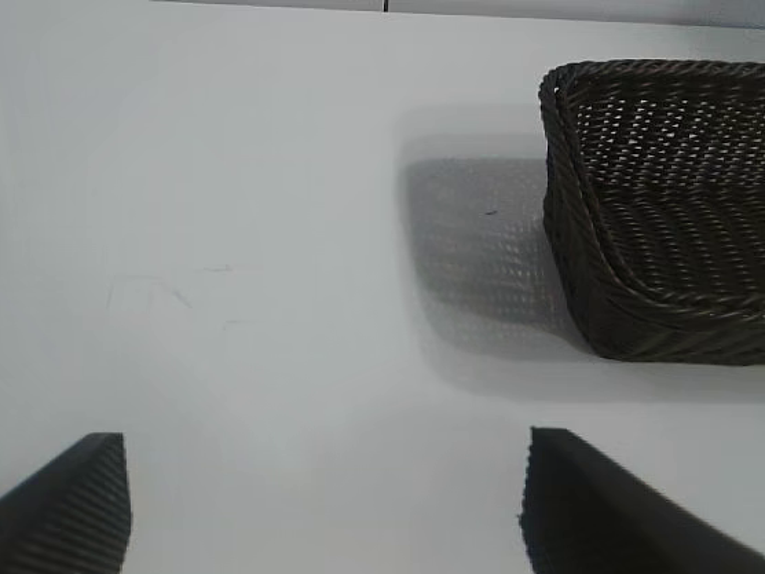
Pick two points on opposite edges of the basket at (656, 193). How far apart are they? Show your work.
Physical span ≈ 18.8 cm
Opposite edges: (652, 61), (652, 361)
Span in pixels = 361 - 61 = 300 px
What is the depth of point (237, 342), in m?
0.42
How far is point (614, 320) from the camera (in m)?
0.38
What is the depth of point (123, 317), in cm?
42.8
